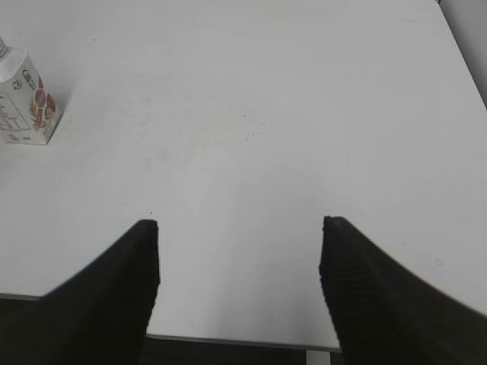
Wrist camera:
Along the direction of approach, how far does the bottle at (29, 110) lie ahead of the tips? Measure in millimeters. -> around 306mm
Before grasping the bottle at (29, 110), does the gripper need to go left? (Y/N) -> Y
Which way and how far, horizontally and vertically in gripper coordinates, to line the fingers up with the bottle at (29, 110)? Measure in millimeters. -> left 226mm and down 39mm
